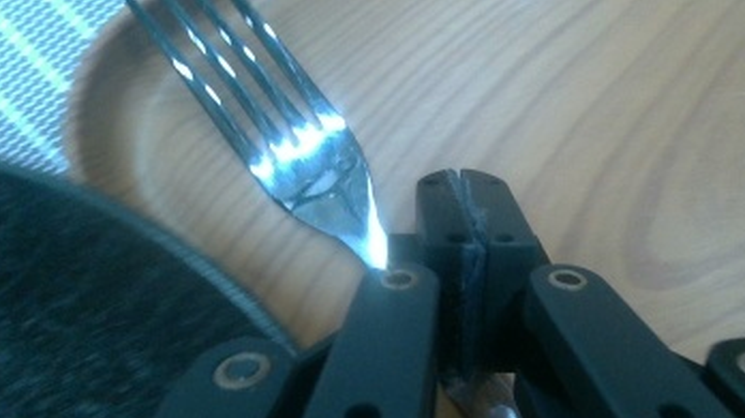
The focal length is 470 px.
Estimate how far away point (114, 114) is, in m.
0.102
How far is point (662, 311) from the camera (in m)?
0.112
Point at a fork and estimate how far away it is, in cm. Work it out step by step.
Pixel: (305, 161)
Edge pixels: (234, 148), (313, 86)
Apparent size = √((313 - 234)² + (148 - 86)²) = 100 px
Physical size ≈ 2.3 cm
Distance = focal length × physical size / apparent size = 470 × 2.3 / 100 = 10.8 cm
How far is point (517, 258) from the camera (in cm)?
8.3
